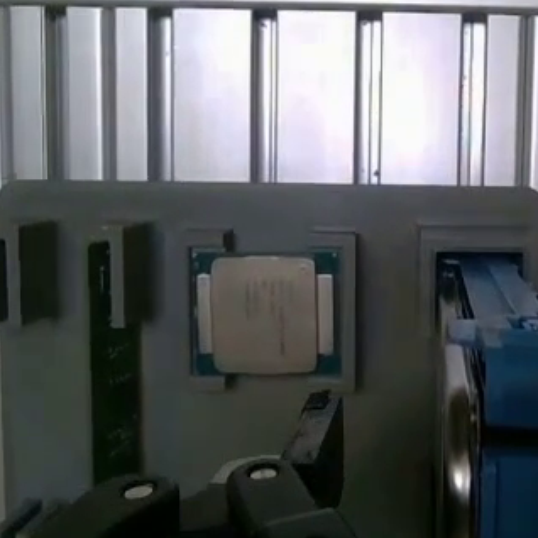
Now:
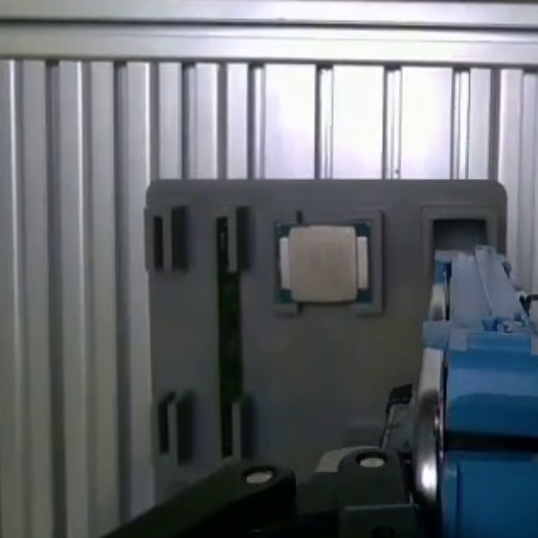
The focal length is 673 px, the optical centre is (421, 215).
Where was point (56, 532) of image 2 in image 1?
out of view
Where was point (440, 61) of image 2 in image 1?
[442, 5]
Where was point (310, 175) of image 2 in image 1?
[244, 177]
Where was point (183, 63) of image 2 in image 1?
[48, 8]
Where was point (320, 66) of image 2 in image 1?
[259, 14]
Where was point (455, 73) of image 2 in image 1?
[466, 24]
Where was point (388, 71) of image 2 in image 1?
[362, 21]
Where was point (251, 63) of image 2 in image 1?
[153, 8]
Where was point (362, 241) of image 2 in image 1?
[326, 280]
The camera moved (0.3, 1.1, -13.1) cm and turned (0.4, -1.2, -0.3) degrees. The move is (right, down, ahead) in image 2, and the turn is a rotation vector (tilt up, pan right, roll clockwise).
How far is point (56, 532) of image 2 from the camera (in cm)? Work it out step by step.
Match in image 1: out of view, so can't triangulate
Estimated depth: about 39.6 cm
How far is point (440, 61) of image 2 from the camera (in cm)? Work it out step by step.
Match in image 1: (442, 5)
Lens distortion: small
Corrected for the turn = (442, 5) rotated by (-0.4, 1.2, 0.3) degrees = (457, 10)
Shift in y = 10 - 61 = -51 px
Pixels from centre = 10 - 215 = -205 px
Depth = (focal length * move down - pixels from centre * move ahead) / shift = (673 * 1.1 - (-205) * (-13.1)) / (-51) = (740.3 - 2685.5) / (-51) = -1945.2 / (-51) = 38.1 cm
